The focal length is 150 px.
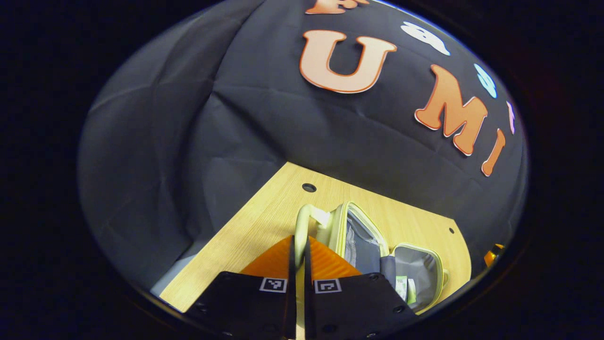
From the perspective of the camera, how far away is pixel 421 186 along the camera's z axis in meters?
0.556

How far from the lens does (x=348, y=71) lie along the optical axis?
39.6cm

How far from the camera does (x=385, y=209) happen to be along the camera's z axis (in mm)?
575

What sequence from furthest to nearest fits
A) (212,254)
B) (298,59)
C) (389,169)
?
(389,169), (298,59), (212,254)

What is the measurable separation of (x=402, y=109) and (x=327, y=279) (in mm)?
588

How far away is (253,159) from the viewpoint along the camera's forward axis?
2.260ft

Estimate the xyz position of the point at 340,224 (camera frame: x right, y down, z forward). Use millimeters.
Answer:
(52, 76, 183)

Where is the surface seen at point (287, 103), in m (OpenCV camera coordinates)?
(-0.055, -0.310, 0.539)

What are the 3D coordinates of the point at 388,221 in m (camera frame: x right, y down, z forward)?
(0.346, 0.221, 0.501)

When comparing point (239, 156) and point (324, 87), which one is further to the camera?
point (239, 156)

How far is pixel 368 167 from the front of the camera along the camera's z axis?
59.8cm

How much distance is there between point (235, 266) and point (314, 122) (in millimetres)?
580

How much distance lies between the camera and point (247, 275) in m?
0.065

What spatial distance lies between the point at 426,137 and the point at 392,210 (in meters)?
0.391

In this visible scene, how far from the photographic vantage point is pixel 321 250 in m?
0.112

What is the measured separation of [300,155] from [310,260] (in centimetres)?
60.1

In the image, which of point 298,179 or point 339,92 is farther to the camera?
point 298,179

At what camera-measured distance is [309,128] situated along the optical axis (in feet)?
1.901

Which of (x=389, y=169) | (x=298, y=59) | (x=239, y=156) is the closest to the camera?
(x=298, y=59)

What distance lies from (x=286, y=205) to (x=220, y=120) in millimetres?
509

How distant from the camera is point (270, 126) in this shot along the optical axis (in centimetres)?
60.7

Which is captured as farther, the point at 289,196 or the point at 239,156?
the point at 239,156

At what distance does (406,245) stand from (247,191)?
2.428ft
